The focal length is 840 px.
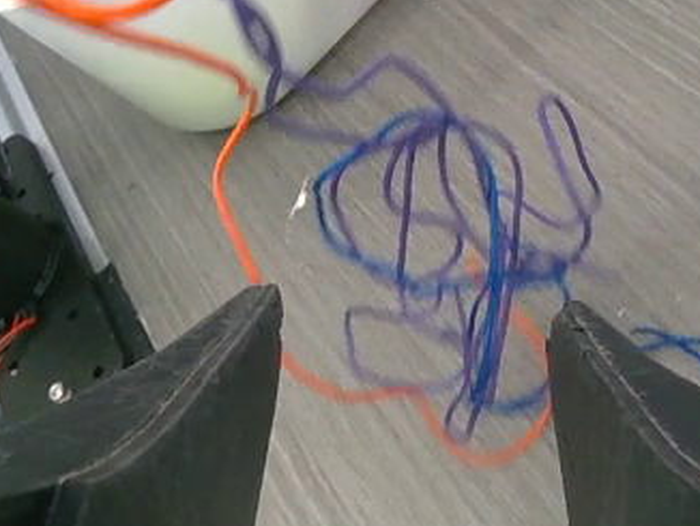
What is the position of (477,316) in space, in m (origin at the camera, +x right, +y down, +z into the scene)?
(0.053, 0.022, 0.345)

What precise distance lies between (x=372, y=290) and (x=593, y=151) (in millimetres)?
114

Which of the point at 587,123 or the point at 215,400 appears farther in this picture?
the point at 587,123

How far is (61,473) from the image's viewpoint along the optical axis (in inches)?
2.94

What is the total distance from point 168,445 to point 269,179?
343 mm

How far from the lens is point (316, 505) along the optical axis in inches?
13.62

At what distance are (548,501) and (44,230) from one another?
29.2cm

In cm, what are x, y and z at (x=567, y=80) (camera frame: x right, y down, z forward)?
(9.9, -8.3, 37.0)

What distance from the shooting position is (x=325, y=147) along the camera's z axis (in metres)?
0.42

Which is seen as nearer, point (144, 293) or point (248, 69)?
point (248, 69)

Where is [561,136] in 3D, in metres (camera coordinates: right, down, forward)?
(0.093, -0.056, 0.360)

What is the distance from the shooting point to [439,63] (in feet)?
1.34

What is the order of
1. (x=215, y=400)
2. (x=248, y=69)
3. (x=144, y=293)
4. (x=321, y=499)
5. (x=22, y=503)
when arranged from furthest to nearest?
(x=144, y=293) > (x=248, y=69) > (x=321, y=499) > (x=215, y=400) > (x=22, y=503)

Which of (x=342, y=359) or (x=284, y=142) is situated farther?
(x=284, y=142)

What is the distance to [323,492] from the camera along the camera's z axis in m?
0.35

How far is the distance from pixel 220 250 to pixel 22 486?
35.9 centimetres

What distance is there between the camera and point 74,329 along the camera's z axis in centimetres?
43.4

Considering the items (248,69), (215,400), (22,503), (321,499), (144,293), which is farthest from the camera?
(144,293)

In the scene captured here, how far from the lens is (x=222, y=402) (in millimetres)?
110

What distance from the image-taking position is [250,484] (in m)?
0.13

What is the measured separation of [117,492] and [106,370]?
351mm

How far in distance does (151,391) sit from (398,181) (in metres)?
0.30

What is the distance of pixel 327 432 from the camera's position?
1.170ft
